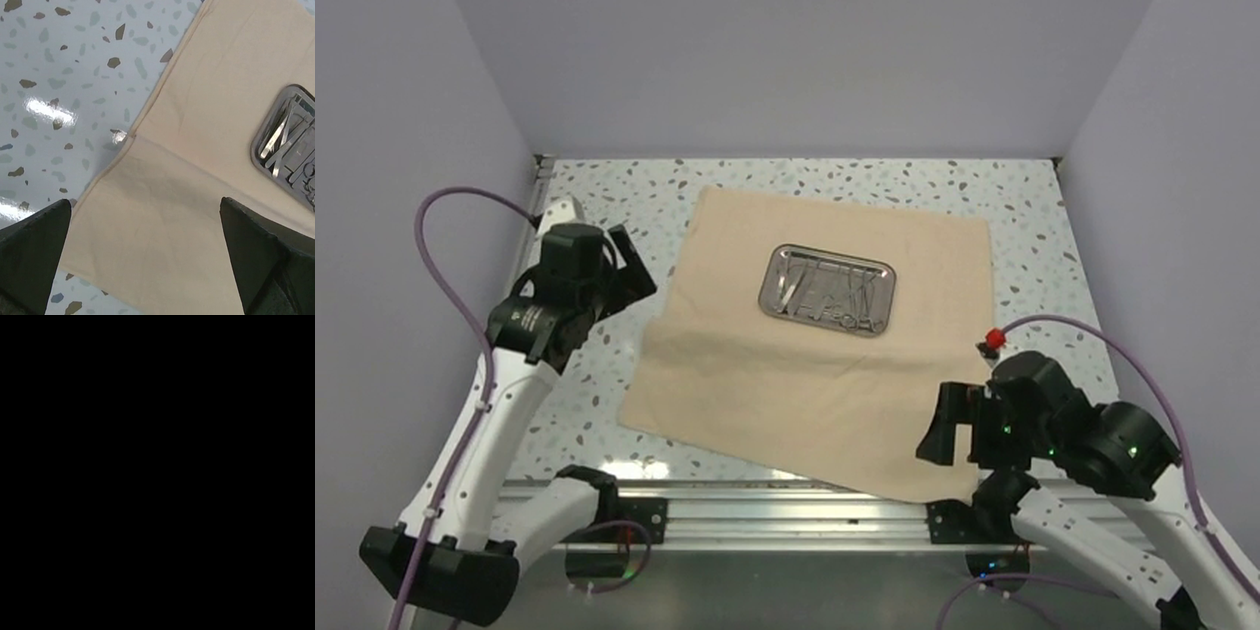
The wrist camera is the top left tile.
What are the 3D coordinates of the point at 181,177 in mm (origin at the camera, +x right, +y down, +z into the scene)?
(35, 30, 380)

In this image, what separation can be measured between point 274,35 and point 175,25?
0.176 metres

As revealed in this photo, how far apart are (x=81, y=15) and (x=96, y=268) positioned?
1.120 feet

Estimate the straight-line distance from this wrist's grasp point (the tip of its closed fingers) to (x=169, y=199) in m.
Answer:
0.230

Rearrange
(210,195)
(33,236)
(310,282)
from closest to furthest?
(310,282) < (33,236) < (210,195)

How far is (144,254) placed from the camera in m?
0.362

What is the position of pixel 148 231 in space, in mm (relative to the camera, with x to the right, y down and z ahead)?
(-13, 105, 364)

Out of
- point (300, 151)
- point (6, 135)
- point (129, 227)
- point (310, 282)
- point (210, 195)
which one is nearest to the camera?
point (310, 282)

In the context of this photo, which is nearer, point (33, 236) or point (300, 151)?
point (33, 236)

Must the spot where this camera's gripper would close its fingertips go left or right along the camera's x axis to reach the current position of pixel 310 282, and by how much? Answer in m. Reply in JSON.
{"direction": "right", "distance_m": 0.045}

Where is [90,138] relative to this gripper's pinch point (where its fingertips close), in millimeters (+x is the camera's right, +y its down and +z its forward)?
(-83, -51, 197)

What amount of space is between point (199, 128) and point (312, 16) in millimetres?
306

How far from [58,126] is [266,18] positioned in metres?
0.375

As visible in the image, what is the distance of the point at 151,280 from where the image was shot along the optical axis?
0.364 m

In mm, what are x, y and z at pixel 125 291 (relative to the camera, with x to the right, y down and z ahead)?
(-44, 188, 354)

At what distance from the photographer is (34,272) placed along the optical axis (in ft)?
0.338

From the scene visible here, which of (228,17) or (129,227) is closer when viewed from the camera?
(129,227)

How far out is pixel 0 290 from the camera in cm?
8.1

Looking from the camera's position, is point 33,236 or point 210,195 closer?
point 33,236

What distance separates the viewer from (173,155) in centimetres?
37.6

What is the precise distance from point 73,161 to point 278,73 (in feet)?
1.173

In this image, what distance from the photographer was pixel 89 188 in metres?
0.343

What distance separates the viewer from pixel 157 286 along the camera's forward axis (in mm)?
367

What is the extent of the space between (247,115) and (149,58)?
17.8 centimetres

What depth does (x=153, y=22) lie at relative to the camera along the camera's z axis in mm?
371

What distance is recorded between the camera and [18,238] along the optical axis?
0.092m

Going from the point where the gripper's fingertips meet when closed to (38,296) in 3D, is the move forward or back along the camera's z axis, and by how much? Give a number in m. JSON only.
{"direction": "back", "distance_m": 0.041}
